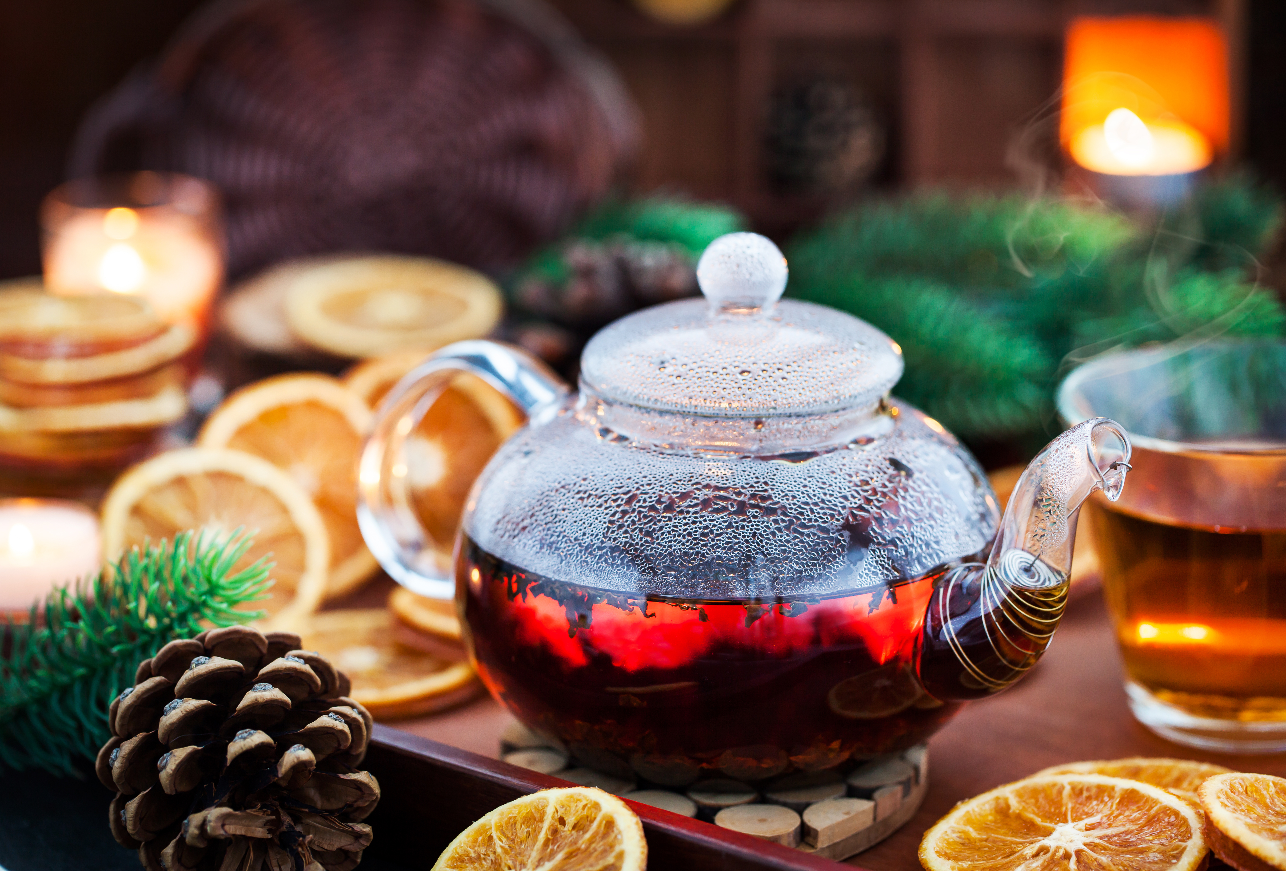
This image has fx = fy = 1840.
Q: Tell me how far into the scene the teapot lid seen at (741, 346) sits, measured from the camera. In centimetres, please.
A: The depth is 42.4 cm.
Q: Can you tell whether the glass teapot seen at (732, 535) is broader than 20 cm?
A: no
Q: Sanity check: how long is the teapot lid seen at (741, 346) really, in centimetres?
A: About 7.3 cm, I think.
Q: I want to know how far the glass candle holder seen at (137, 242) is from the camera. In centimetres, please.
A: Estimated at 73.4 cm.
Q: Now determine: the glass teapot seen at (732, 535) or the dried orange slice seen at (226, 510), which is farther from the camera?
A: I think the dried orange slice.
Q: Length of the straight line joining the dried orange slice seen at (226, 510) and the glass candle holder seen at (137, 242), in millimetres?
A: That's roughly 244 mm.
